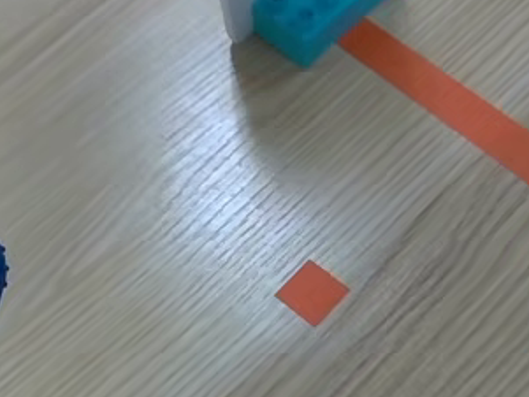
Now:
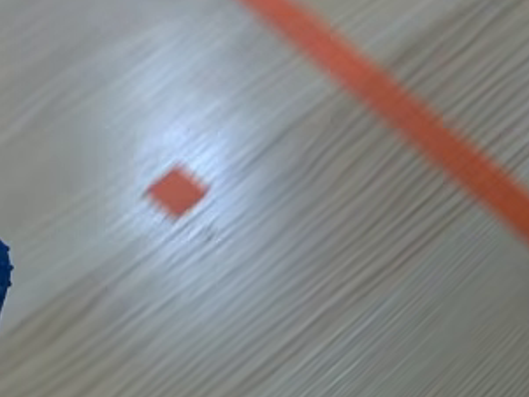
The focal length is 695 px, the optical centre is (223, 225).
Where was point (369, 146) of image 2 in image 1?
[526, 221]
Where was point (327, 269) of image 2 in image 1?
[498, 376]
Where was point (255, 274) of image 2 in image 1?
[416, 387]
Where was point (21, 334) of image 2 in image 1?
out of view
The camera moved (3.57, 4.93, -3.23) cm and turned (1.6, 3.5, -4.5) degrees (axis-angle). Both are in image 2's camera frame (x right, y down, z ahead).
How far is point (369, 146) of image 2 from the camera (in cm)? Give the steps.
Same point in image 1: (526, 221)
Lens distortion: small
Without the rotation = (526, 221) rotated by (-1.6, -3.5, 4.5) degrees = (476, 262)
Parallax in y = 262 - 146 = 116 px
Pixels from centre = 262 - 225 = 37 px
Depth = (focal length * move down - pixels from centre * move ahead) / parallax = (695 * 4.93 - 37 * (-3.23)) / 116 = (3426.35 - (-119.51)) / 116 = 3545.86 / 116 = 30.6 cm
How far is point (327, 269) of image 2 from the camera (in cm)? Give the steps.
Same point in image 1: (498, 376)
Lens distortion: small
Without the rotation = (498, 376) rotated by (-1.6, -3.5, 4.5) degrees = (439, 412)
Parallax in y = 412 - 269 = 143 px
Pixels from centre = 412 - 225 = 187 px
Depth = (focal length * move down - pixels from centre * move ahead) / parallax = (695 * 4.93 - 187 * (-3.23)) / 143 = (3426.35 - (-604.01)) / 143 = 4030.36 / 143 = 28.2 cm
